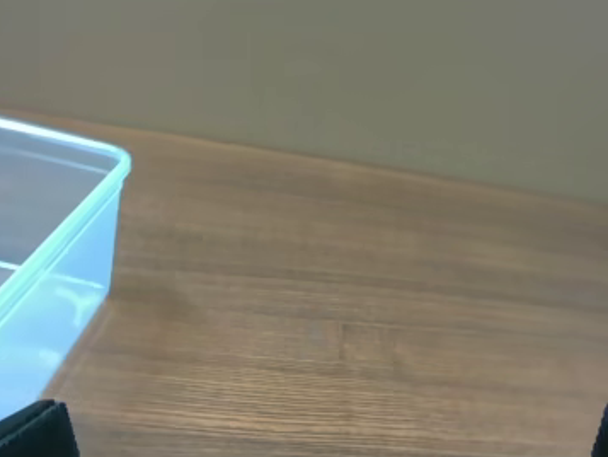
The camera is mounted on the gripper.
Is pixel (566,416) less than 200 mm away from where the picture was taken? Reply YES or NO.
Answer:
NO
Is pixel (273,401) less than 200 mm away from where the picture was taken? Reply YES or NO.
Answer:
NO
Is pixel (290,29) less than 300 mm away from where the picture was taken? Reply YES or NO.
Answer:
NO
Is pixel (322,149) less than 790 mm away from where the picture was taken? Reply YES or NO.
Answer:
YES
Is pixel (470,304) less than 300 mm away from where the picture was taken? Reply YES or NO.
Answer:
NO
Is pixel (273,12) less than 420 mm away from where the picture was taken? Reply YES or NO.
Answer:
NO
